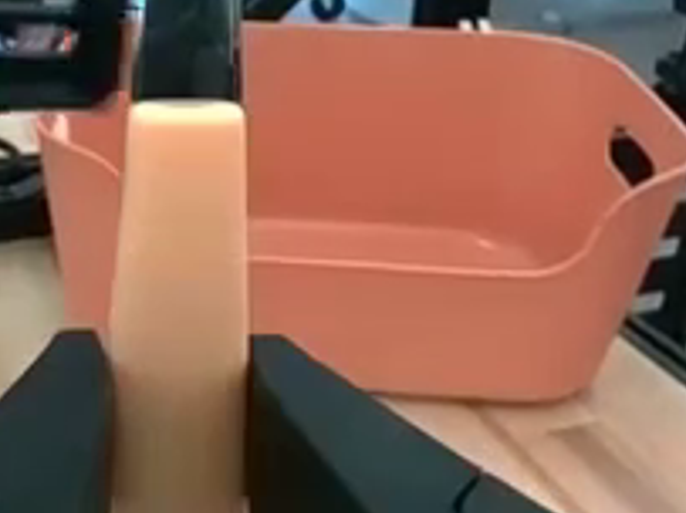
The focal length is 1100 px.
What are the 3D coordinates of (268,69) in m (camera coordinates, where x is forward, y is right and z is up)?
(0.577, -0.040, 0.098)

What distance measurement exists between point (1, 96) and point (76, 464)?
12.9 centimetres

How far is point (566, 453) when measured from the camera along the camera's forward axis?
48.8 cm

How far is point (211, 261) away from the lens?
9.9 cm

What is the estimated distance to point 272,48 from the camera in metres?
0.57

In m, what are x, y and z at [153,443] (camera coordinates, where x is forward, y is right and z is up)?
(0.097, -0.017, -0.017)

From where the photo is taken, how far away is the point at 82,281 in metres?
0.47

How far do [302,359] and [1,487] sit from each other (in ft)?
0.12

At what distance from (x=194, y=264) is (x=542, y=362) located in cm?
41.1

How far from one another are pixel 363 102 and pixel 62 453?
20.66 inches

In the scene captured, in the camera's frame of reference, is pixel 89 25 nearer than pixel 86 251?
Yes

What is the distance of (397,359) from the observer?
0.49 metres

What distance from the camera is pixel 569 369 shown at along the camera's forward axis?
50.4 centimetres

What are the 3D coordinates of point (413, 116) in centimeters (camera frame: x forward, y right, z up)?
(59.7, 3.4, 7.4)

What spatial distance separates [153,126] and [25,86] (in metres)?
0.10

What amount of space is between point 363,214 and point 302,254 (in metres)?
0.04

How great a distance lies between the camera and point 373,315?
1.547ft

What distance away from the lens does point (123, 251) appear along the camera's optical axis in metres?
0.10

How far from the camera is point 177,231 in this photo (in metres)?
0.10
